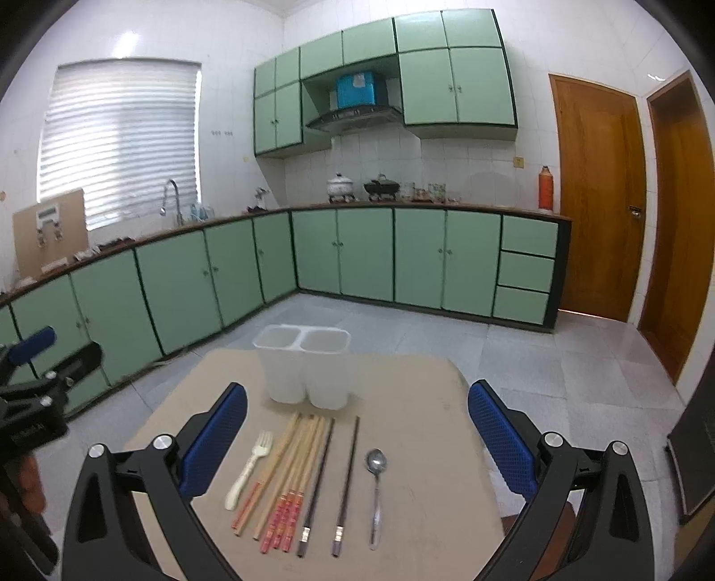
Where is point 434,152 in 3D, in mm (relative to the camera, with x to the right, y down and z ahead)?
(646, -1282, 2008)

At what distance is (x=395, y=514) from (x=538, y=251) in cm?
169.9

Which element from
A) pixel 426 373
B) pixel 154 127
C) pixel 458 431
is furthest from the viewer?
pixel 154 127

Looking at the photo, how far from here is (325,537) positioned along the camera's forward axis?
0.23 meters

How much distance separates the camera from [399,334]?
5.700 feet

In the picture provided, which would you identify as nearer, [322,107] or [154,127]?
[154,127]

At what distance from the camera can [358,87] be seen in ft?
5.81

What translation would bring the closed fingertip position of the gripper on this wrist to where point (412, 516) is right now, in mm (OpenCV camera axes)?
(64, 218, 121)

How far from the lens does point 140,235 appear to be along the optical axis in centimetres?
152.6

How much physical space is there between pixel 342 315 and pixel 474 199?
56.44 inches

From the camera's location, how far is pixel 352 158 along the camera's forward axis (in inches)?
93.43

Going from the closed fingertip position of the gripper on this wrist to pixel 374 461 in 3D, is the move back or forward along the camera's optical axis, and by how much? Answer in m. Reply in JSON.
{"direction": "forward", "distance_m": 0.207}

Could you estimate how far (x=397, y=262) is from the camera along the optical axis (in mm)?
1960

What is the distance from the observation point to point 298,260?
2.42m

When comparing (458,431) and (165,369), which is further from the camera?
(165,369)

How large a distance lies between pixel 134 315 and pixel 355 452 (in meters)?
1.53

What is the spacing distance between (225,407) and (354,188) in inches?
104.31

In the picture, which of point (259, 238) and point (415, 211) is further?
point (259, 238)

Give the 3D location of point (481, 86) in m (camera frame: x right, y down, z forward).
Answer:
(0.816, -1.438, 1.249)

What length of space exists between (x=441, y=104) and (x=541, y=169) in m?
0.95

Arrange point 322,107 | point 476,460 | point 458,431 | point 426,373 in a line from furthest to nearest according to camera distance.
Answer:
point 322,107 > point 426,373 > point 458,431 > point 476,460

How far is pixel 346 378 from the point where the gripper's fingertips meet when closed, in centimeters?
30.9

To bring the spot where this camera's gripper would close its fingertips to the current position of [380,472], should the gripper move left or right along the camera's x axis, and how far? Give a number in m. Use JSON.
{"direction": "right", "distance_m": 0.030}

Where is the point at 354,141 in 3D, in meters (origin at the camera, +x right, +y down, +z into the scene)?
(-0.031, -1.550, 2.299)

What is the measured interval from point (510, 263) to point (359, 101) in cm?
173.9

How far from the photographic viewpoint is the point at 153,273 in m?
1.26

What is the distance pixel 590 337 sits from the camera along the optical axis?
1449 millimetres
